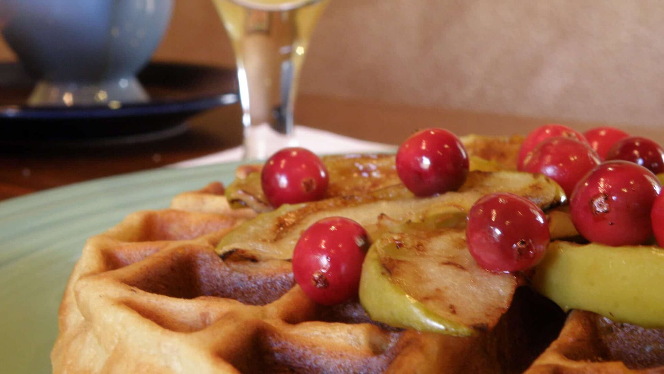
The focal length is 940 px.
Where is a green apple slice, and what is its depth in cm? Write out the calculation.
Pixel: (378, 205)
Edge pixels: (221, 240), (553, 181)
Size in the image = √((553 - 221)² + (240 - 181)²) = 337 px
Real size ≈ 6.5 cm
Depth = focal length × real size / size in the image = 940 × 6.5 / 337 = 18.1 cm
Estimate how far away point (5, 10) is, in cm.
35.2
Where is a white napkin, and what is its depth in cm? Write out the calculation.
Pixel: (305, 142)
Edge pixels: (170, 166), (393, 145)
Size in the image = √((393 - 170)² + (166 - 145)²) = 224 px
Real size ≈ 8.5 cm
Depth = focal length × real size / size in the image = 940 × 8.5 / 224 = 35.7 cm
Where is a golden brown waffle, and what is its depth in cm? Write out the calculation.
Pixel: (242, 313)
Edge pixels: (67, 288), (541, 348)
Size in the image = √((541 - 67)² + (348 - 288)²) = 478 px
Real size ≈ 8.6 cm
Depth = focal length × real size / size in the image = 940 × 8.6 / 478 = 16.9 cm
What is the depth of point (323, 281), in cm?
16.2
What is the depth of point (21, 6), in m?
0.351
